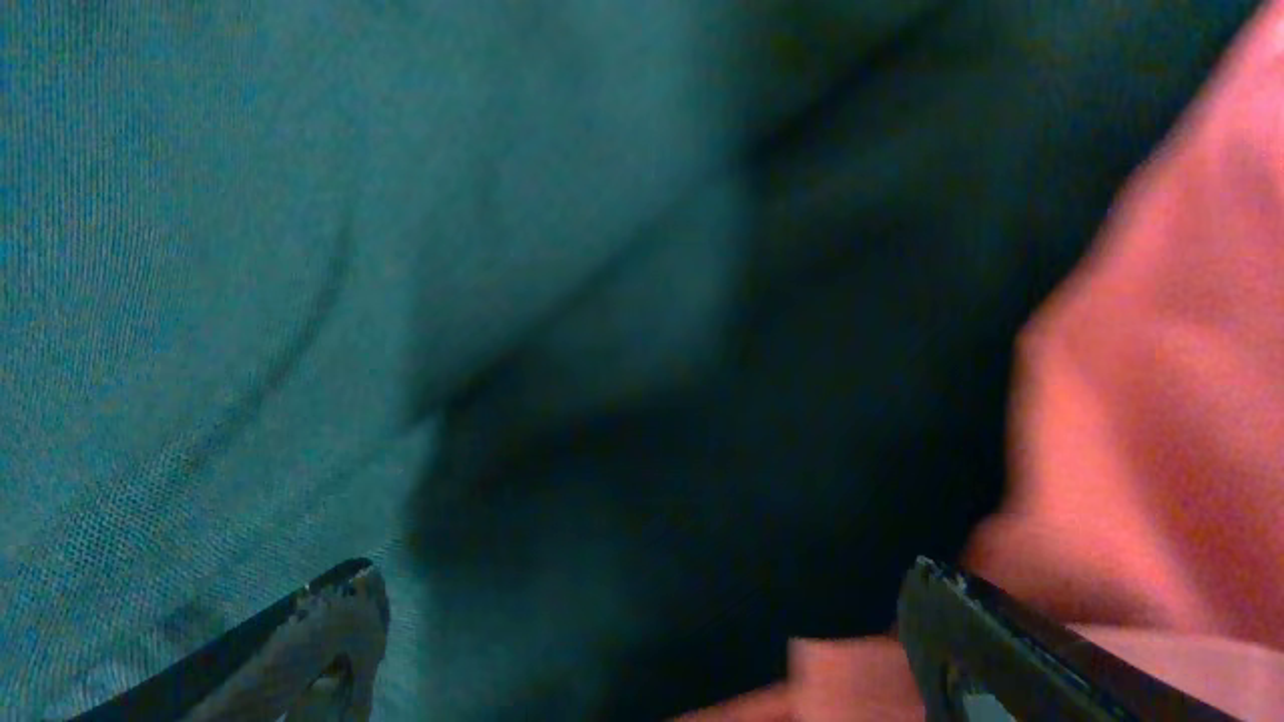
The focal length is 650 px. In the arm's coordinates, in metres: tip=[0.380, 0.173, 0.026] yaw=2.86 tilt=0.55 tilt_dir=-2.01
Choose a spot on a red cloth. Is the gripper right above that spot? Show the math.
Red cloth: at (1130, 540)
Going straight down, the gripper lands at: (627, 553)
Error right in the picture ≈ 0.082 m
Error up in the picture ≈ 0.006 m
Picture right, in the arm's axes = (cos(yaw), sin(yaw)) = (cos(2.86), sin(2.86)) = (-0.961, 0.278)
Picture up, in the arm's axes = (-sin(yaw), cos(yaw)) = (-0.278, -0.961)
Move = error right · picture right + error up · picture up = 0.082 · (-0.961, 0.278) + 0.006 · (-0.278, -0.961) = (-0.080, 0.017) m
Target = tip + move = (0.380, 0.173) + (-0.080, 0.017) = (0.300, 0.190) m
Length of the move = √((-0.080)² + 0.017²) = 0.082 m
Lined up (within 0.02 m)? 0.082 ≥ 0.02, so no
